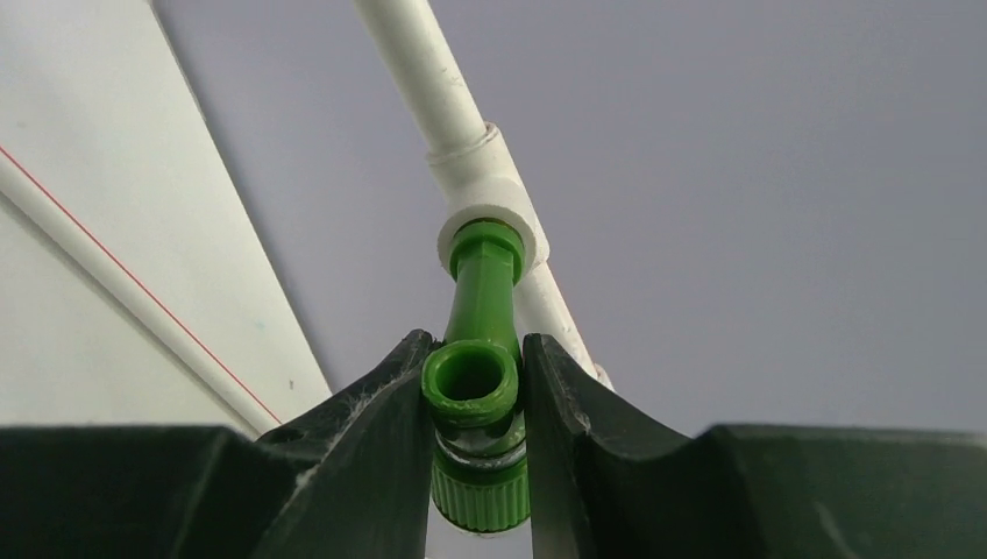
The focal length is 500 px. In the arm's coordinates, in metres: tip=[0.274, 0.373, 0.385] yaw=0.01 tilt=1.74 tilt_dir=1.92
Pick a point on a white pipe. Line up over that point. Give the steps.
White pipe: at (26, 192)
Where the gripper would land: left of the picture
Offset right in the picture ≈ -0.121 m (as if seen from straight overhead; perspective puts the point's pixel right of the landing spot)
Offset up in the picture ≈ 0.251 m
Picture right, in the arm's axes = (cos(yaw), sin(yaw)) = (cos(0.01), sin(0.01)) = (1.000, 0.010)
Picture up, in the arm's axes = (-sin(yaw), cos(yaw)) = (-0.010, 1.000)
Move = offset right × picture right + offset up × picture up = -0.121 × (1.000, 0.010) + 0.251 × (-0.010, 1.000) = (-0.124, 0.250) m
Goal = tip + move = (0.274, 0.373) + (-0.124, 0.250) = (0.150, 0.623) m
Length of the move = √((-0.124)² + 0.250²) = 0.279 m
Lined up to begin with (within 0.02 m)? 0.279 ≥ 0.02, so no
